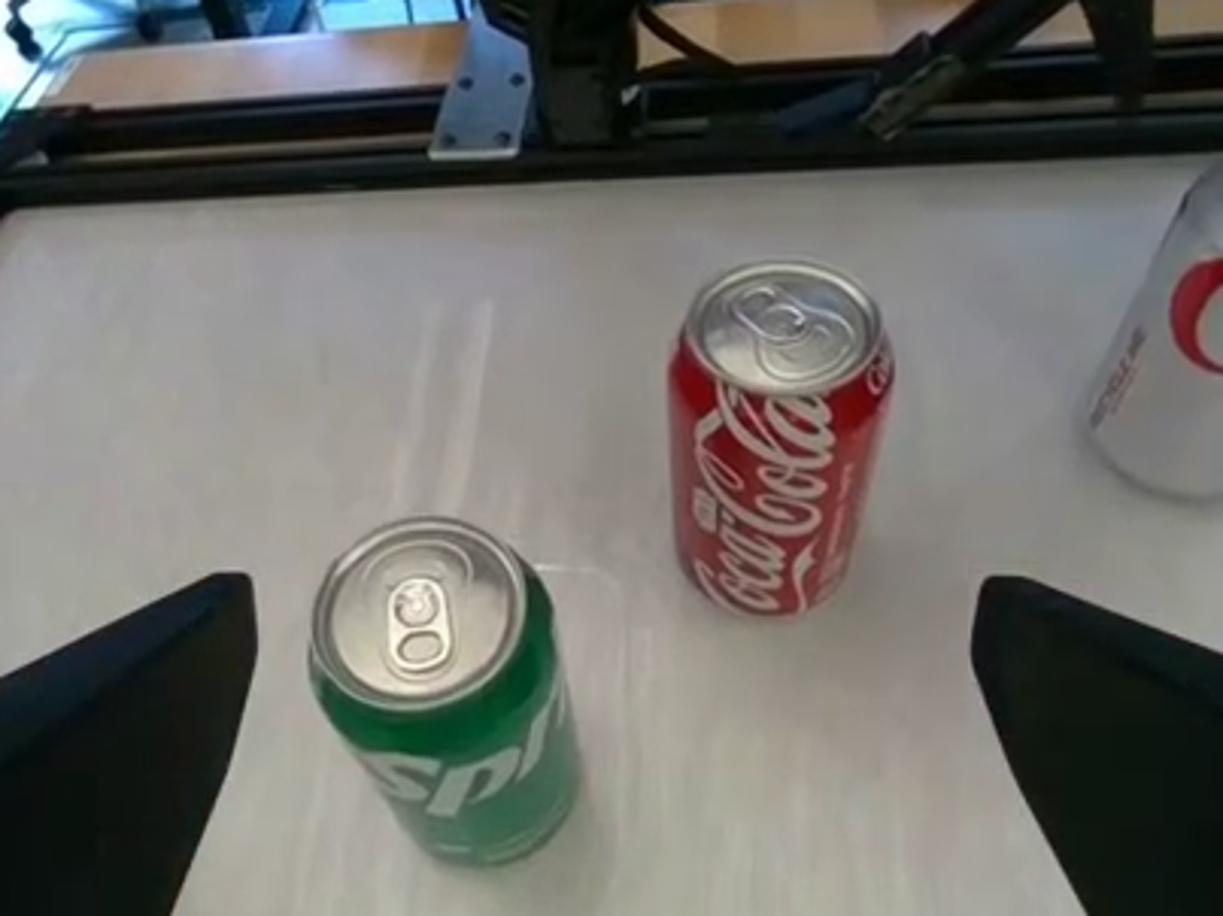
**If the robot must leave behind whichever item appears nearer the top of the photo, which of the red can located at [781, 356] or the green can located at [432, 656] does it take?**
the green can

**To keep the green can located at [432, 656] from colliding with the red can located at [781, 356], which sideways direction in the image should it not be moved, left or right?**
right

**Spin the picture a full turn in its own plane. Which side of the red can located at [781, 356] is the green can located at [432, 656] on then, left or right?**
left

